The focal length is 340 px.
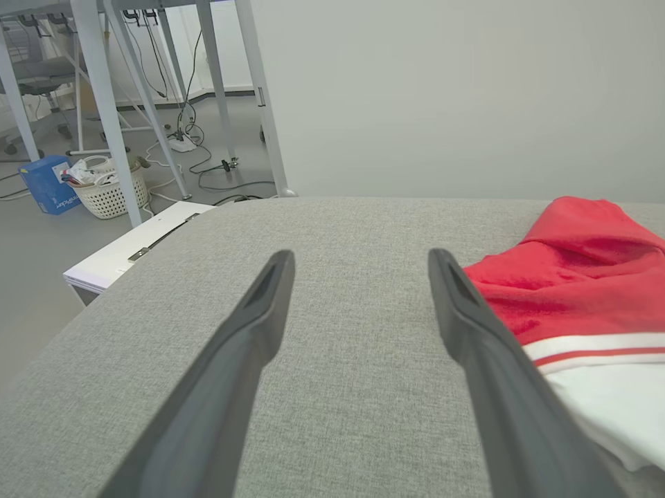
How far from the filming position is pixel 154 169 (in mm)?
1653

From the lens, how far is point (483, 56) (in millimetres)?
490

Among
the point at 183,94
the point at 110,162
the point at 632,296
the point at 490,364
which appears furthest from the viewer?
the point at 183,94

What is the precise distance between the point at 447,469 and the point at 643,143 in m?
0.602

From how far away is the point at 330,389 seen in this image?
21.2 cm

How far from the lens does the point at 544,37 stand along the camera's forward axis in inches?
17.79

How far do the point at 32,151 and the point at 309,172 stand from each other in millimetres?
1382

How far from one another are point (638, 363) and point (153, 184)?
1669 mm

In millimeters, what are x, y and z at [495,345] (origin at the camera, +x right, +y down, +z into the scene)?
(35, 21, 72)

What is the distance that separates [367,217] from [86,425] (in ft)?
0.971

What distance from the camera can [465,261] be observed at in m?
0.290

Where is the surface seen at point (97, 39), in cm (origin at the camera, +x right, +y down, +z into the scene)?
(-57.9, -51.7, 81.2)

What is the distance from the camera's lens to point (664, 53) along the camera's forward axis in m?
0.417

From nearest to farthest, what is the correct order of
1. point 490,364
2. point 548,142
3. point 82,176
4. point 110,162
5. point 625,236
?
point 490,364 < point 625,236 < point 548,142 < point 82,176 < point 110,162

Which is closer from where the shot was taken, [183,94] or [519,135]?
[519,135]

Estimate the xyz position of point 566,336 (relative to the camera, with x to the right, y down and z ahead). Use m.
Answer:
(0.133, 0.050, 0.184)

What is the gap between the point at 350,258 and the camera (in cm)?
31.5

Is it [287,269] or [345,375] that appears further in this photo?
[345,375]

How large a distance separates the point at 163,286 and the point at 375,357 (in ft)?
0.721

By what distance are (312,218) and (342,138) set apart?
11.90 inches

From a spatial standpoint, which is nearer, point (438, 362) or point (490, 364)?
point (490, 364)

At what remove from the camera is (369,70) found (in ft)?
1.808

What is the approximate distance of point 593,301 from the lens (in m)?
0.189
